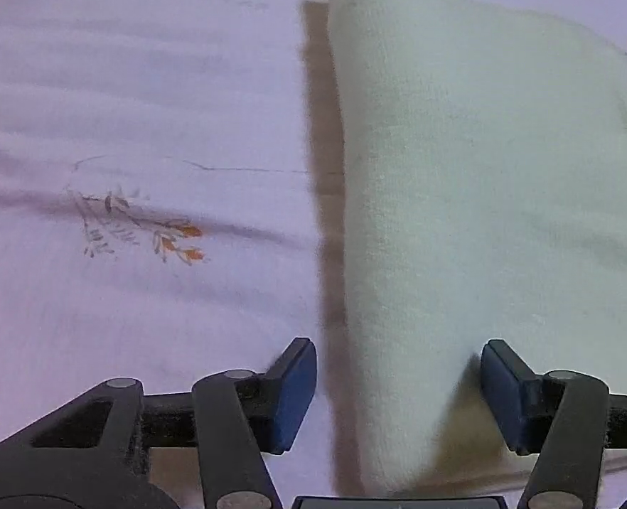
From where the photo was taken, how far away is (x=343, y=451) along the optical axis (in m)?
0.143

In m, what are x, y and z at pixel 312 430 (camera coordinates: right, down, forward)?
(-0.001, 0.050, 0.145)

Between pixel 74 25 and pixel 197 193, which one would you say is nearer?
pixel 197 193

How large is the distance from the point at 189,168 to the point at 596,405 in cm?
15.8

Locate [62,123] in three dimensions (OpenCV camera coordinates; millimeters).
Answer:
(-103, -50, 194)

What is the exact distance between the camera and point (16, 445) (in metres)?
0.071

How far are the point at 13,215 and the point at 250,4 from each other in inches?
6.97

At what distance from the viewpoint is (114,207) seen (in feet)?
0.578

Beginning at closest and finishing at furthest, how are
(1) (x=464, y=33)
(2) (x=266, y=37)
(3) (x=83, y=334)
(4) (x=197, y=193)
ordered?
(3) (x=83, y=334), (4) (x=197, y=193), (1) (x=464, y=33), (2) (x=266, y=37)

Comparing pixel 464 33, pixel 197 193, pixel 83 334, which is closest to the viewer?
pixel 83 334

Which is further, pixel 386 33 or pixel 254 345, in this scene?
pixel 386 33

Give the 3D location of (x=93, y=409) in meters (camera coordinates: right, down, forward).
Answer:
(-0.042, 0.029, 0.091)

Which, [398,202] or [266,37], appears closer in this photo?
[398,202]

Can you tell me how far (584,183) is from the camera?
0.599ft

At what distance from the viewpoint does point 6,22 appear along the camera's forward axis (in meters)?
0.225

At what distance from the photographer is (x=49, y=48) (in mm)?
220

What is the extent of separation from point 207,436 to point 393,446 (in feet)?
0.155

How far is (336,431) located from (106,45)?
0.201 metres

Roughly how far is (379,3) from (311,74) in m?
0.047

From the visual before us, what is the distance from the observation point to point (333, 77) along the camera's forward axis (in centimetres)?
24.5

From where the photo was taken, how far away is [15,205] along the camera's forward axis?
0.168m

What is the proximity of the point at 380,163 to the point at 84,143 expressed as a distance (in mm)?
114

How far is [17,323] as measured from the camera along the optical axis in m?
0.145
